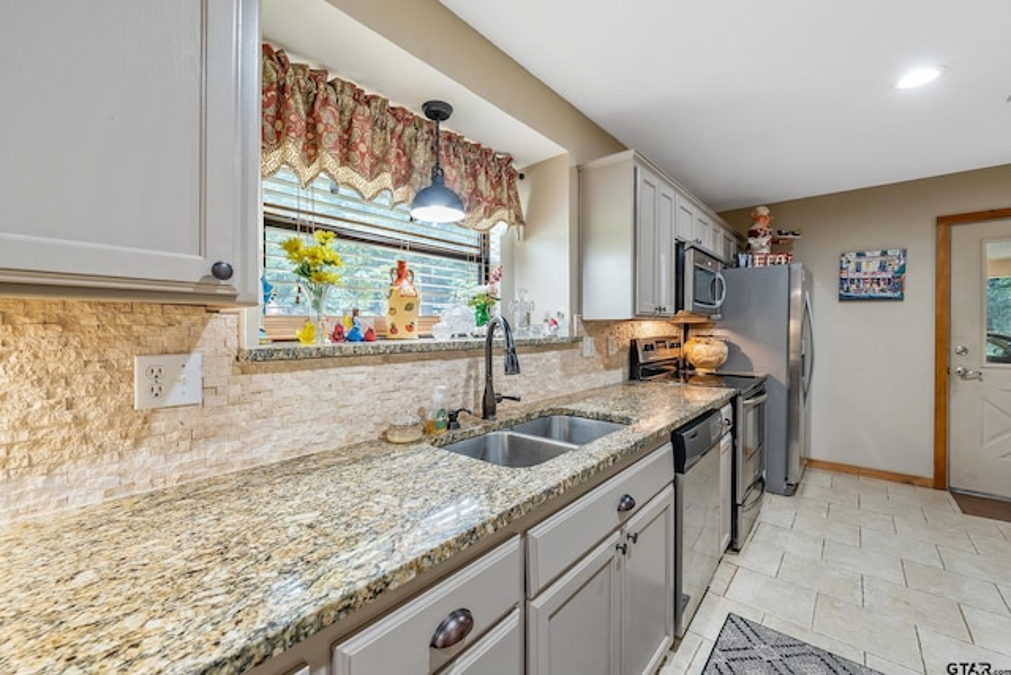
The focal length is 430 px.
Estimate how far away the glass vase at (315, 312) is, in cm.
136.4
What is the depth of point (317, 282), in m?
1.33
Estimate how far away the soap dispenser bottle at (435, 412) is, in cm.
152.6
